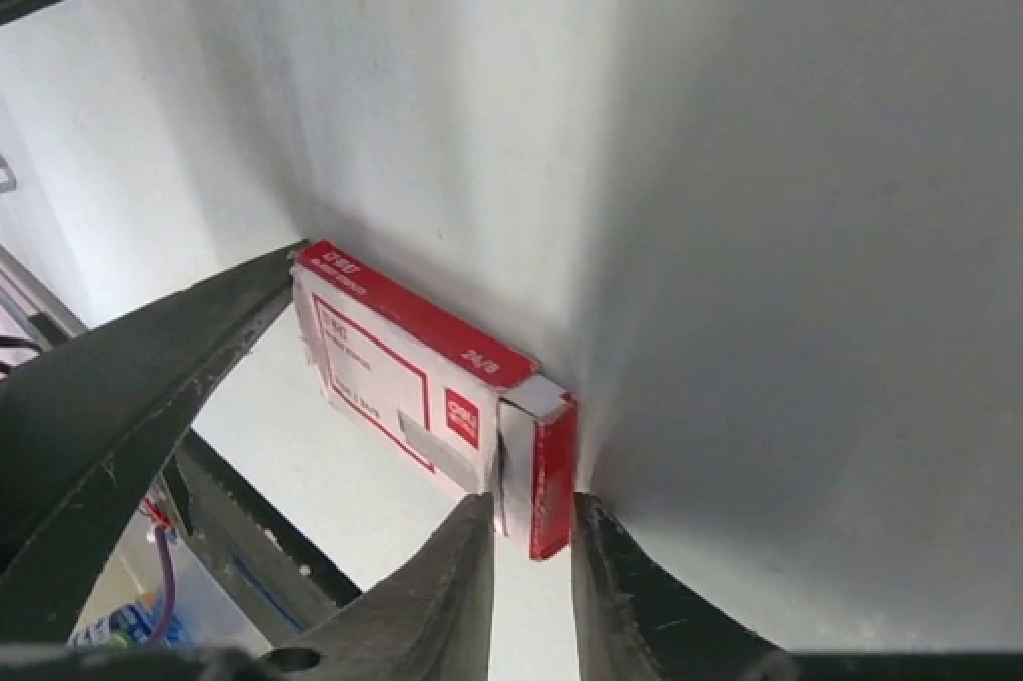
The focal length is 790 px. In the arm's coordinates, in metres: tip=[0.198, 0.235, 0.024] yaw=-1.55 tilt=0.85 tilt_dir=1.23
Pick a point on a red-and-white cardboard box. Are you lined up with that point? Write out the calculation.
Red-and-white cardboard box: at (463, 402)
Where the gripper would land, going straight down: (531, 506)
Offset right in the image ≈ -0.016 m
Offset up in the image ≈ 0.016 m
Image right, in the arm's axes = (cos(yaw), sin(yaw)) = (cos(-1.55), sin(-1.55)) = (0.021, -1.000)
Image up, in the arm's axes = (-sin(yaw), cos(yaw)) = (1.000, 0.021)
Move = offset right × image right + offset up × image up = -0.016 × (0.021, -1.000) + 0.016 × (1.000, 0.021) = (0.016, 0.016) m
Goal = tip + move = (0.198, 0.235) + (0.016, 0.016) = (0.214, 0.251) m
Distance to move = √(0.016² + 0.016²) = 0.023 m
Lined up (within 0.02 m)? 0.023 ≥ 0.02, so no
